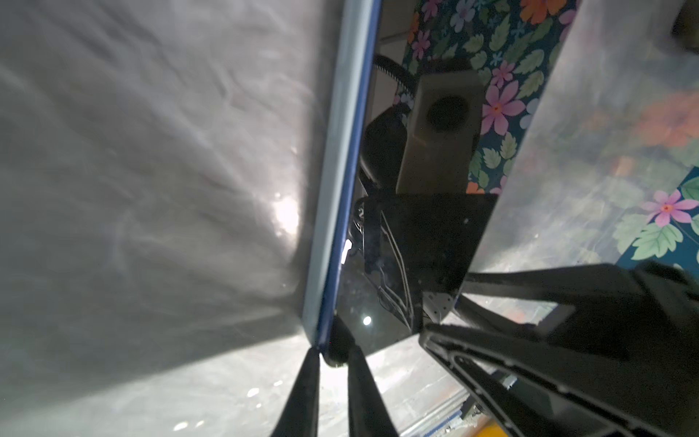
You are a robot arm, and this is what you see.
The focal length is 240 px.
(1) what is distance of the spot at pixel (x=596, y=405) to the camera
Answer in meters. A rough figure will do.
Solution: 0.08 m.
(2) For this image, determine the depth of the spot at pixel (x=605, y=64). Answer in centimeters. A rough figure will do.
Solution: 12 cm.
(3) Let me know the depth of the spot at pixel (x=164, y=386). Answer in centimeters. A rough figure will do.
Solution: 8 cm.
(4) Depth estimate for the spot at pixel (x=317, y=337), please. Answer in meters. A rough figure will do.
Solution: 0.09 m.
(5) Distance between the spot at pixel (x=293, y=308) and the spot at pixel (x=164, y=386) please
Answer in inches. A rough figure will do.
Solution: 2 in.
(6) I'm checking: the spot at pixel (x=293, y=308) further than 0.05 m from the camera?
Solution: Yes.
